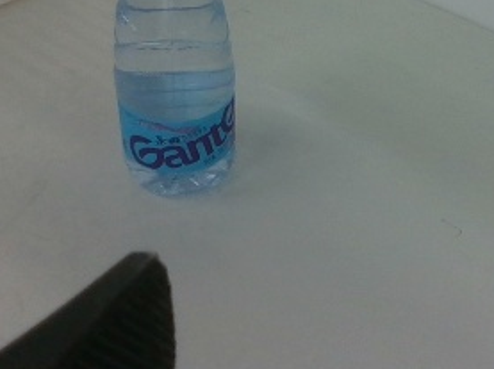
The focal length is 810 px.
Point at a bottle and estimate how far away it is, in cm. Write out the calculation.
Position in the image: (175, 79)
Opposite edges: (115, 52), (230, 52)
Apparent size = 230 - 115 = 115 px
Physical size ≈ 5.9 cm
Depth = focal length × physical size / apparent size = 810 × 5.9 / 115 = 41.6 cm
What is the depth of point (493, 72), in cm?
61.8
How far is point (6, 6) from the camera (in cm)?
61.8
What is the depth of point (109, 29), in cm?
60.7
